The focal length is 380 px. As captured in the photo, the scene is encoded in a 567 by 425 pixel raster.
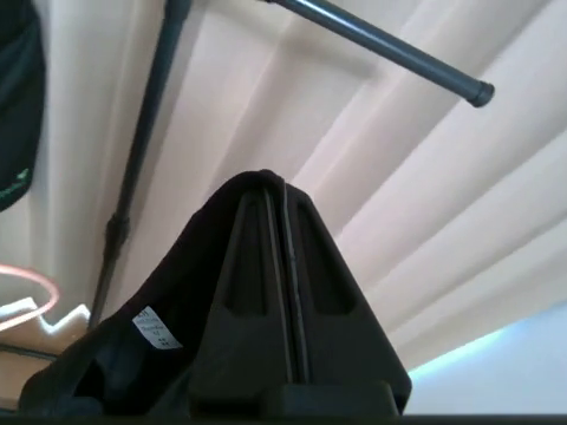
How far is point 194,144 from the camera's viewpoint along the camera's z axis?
2.323 ft

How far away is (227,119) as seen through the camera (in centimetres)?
70.2

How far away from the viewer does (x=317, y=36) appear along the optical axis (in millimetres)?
567

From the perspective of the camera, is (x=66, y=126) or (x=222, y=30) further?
(x=66, y=126)

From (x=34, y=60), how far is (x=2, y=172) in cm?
21.6

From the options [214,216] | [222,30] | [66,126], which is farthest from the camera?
[66,126]

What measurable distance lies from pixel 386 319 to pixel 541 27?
77.8cm

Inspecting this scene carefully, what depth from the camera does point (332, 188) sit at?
2.492 feet

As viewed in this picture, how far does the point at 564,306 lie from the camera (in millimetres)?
978

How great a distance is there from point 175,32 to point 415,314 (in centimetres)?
96.0

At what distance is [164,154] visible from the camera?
2.150 ft

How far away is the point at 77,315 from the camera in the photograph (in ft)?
3.90

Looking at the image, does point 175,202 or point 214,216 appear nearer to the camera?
point 214,216

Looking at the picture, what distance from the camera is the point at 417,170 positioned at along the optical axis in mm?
700

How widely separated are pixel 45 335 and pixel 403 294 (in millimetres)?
1045

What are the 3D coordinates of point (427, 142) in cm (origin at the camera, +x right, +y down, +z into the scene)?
(23.2, -11.4, 65.1)

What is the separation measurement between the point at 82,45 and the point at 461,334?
116.4 centimetres

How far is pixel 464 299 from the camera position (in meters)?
1.01

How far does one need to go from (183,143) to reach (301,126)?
0.692ft

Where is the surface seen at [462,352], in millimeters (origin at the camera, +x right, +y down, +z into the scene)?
(520, 409, 1173)

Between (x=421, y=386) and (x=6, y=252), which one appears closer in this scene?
(x=6, y=252)

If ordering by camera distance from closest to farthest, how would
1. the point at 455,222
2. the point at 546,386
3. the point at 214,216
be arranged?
the point at 214,216 → the point at 455,222 → the point at 546,386

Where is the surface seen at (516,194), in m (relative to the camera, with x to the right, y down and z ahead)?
(0.425, -0.033, 0.746)
